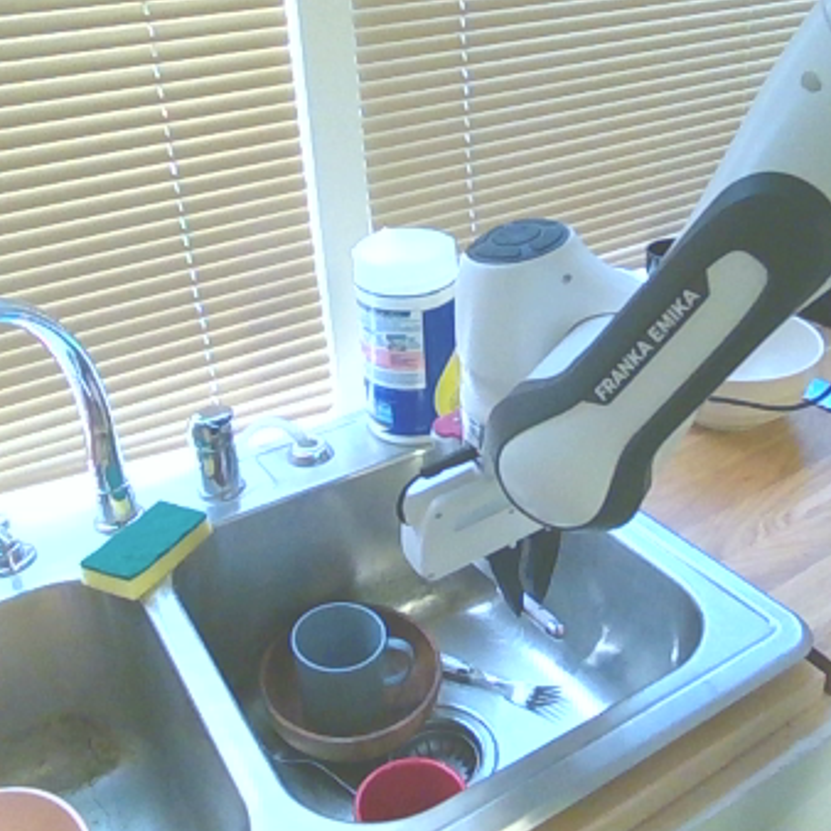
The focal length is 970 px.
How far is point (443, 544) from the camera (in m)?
0.71
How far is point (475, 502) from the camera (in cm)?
70.6
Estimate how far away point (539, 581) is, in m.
0.80
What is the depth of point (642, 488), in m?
0.54
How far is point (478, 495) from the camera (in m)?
0.70
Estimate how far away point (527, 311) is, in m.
0.62
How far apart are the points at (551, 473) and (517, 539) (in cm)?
23.7
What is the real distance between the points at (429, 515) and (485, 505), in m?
0.05
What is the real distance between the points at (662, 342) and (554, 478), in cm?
10.5
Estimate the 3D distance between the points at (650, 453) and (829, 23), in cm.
22.9
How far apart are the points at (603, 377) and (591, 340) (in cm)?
8.1
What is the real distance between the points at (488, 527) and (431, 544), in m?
0.05
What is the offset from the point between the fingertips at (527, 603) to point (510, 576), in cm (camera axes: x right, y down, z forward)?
-1.8, -3.5, -4.4
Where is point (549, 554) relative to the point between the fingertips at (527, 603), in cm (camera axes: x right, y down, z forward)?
1.5, -5.0, -3.3
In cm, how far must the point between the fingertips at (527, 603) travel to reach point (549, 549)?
6.7
